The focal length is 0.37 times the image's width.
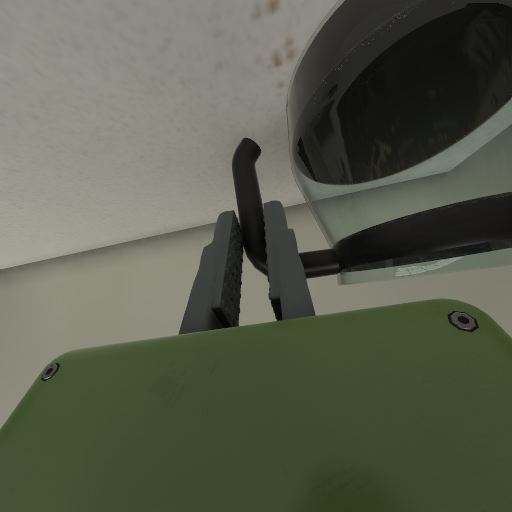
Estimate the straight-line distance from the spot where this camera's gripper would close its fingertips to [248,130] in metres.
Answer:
0.074

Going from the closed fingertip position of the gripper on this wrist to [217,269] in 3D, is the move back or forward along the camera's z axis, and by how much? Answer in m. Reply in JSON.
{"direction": "back", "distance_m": 0.055}

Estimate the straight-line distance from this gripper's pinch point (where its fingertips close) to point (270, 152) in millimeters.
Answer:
89

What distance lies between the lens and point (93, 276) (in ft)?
1.235

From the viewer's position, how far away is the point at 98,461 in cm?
3.7

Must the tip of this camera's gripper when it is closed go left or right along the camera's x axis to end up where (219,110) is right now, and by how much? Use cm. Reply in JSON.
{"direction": "left", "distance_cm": 2.4}

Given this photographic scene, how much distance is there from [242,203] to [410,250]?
91 mm

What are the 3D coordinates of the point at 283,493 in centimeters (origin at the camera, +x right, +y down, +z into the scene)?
(0.4, 3.3, 2.9)

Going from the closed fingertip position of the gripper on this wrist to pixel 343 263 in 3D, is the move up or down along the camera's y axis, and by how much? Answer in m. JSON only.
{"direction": "down", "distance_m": 0.036}

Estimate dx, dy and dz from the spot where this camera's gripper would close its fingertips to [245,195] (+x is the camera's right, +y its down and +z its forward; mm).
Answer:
(-5, -6, -11)

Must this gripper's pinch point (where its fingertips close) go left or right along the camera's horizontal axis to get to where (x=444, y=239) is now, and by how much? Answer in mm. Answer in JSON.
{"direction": "right", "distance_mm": 71}

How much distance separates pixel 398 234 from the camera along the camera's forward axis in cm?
8.5

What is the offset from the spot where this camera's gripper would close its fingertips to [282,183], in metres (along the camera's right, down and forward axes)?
(0.035, -0.058, 0.117)

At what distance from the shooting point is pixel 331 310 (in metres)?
0.298

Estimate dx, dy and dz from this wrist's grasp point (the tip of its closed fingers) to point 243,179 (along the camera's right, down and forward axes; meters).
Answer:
(-0.006, -0.017, -0.009)

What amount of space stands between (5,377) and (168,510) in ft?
1.919

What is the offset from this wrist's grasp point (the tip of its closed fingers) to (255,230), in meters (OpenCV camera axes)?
(0.002, 0.016, -0.016)

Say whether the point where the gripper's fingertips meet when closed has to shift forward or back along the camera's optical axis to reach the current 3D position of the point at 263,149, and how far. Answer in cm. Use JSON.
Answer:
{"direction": "forward", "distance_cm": 5.1}

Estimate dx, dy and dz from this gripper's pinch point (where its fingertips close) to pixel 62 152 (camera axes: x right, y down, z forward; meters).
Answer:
(-0.147, -0.048, 0.018)
